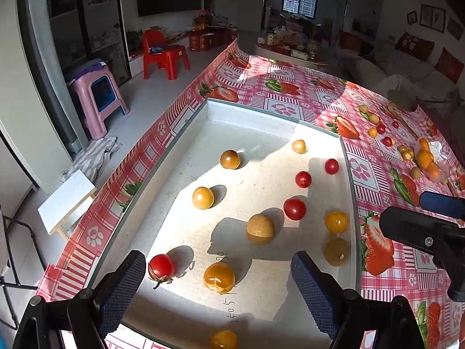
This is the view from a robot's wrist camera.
(1) From this photo, how wide is the amber fruit at x=218, y=278?
Solution: 24 mm
(2) How far is the stemmed cherry tomato at x=161, y=266 from me, looking through this camera?
Solution: 144 mm
(3) What is the distance between the camera and the tan round fruit at x=260, y=229?
Solution: 162 mm
(4) Which is nearer to the camera, would you say: the brown fruit at x=336, y=251 or the red tomato at x=294, y=208?
Solution: The brown fruit
